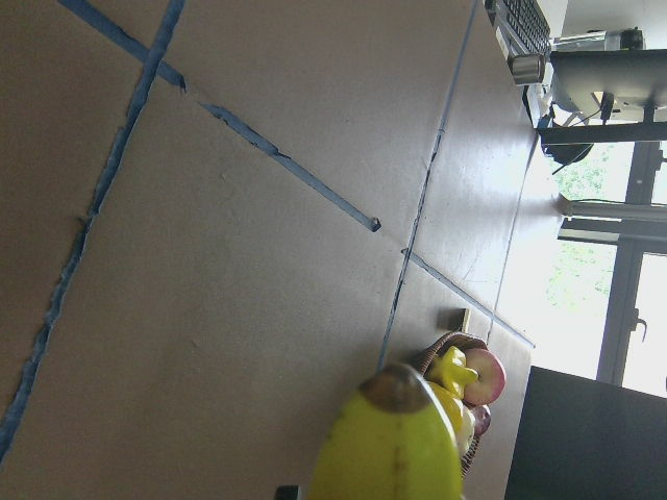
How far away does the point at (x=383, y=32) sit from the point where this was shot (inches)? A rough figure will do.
20 in

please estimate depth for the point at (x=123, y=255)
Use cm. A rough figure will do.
30 cm

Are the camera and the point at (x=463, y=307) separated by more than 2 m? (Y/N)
N

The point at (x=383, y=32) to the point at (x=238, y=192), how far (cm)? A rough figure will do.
26 cm

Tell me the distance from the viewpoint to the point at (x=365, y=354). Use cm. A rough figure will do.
56 cm

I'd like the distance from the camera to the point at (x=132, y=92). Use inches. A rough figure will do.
12 in

